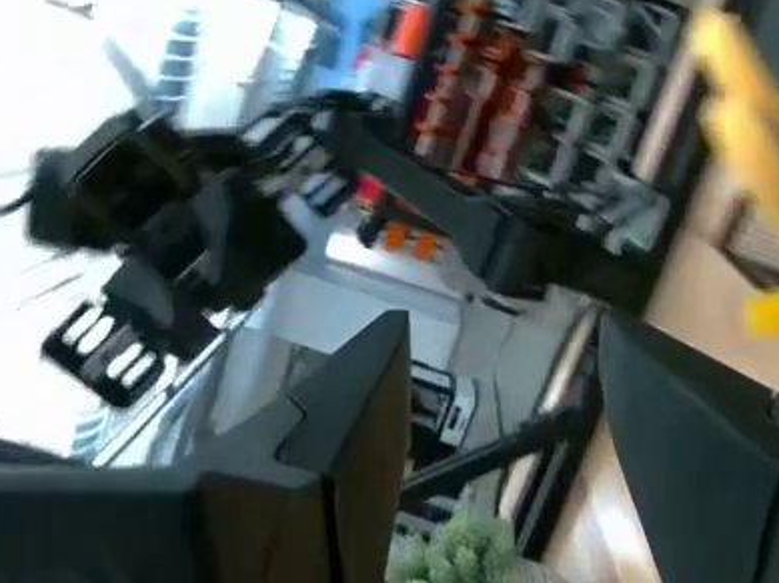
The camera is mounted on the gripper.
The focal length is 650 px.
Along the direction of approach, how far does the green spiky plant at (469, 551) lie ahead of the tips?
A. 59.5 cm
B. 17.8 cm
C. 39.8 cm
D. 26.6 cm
D
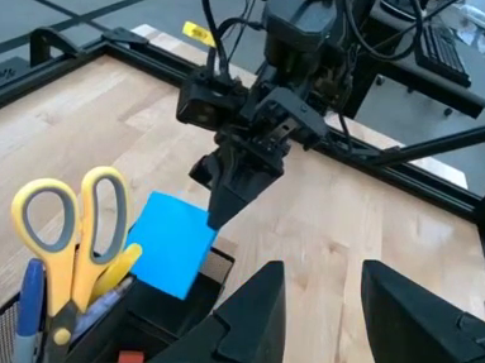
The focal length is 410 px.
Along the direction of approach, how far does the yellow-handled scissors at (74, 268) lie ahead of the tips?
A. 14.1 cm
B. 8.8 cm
A
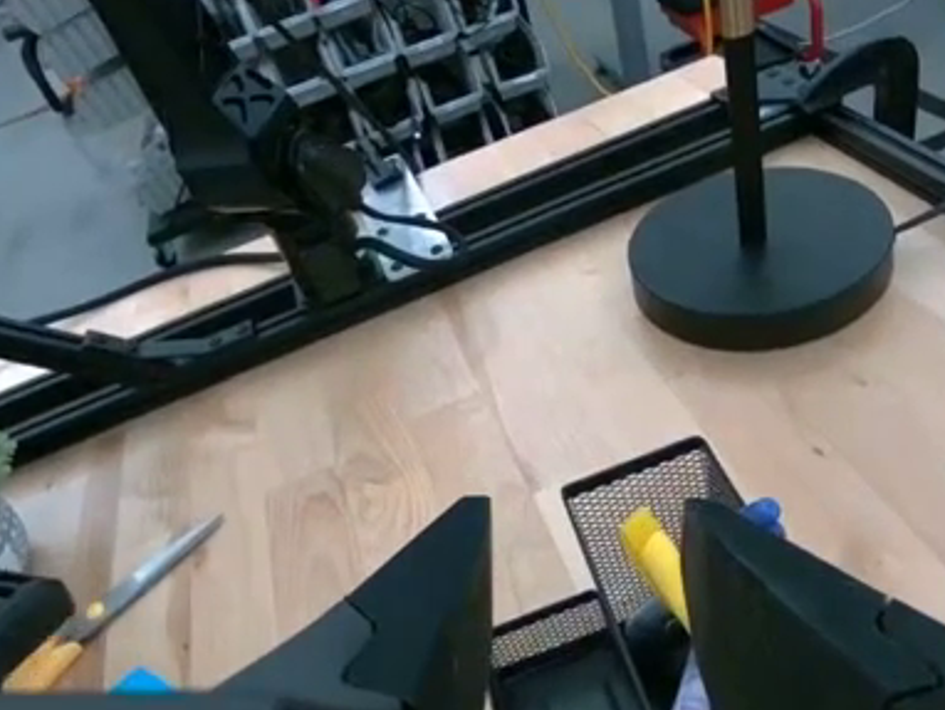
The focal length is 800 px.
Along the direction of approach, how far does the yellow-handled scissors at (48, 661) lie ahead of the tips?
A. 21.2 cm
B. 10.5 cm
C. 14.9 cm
C
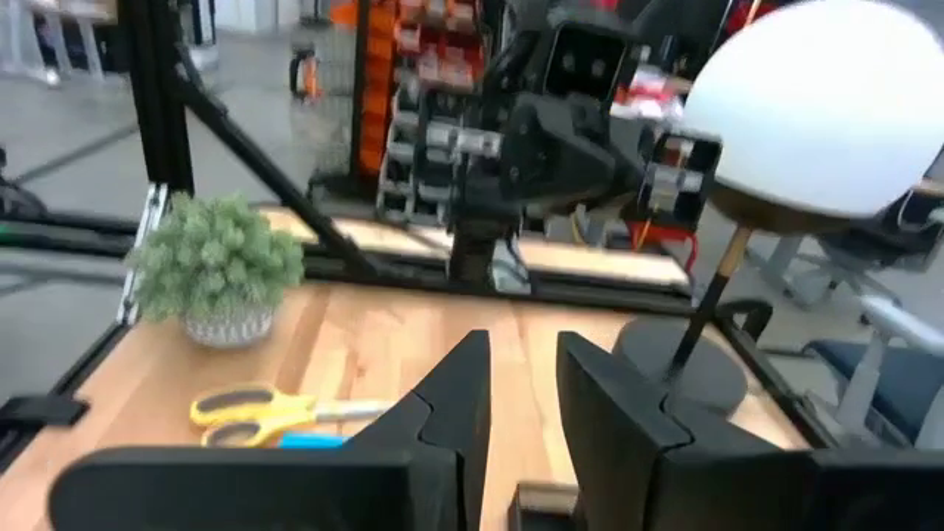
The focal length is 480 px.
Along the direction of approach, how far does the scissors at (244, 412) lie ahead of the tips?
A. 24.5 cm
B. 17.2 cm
A
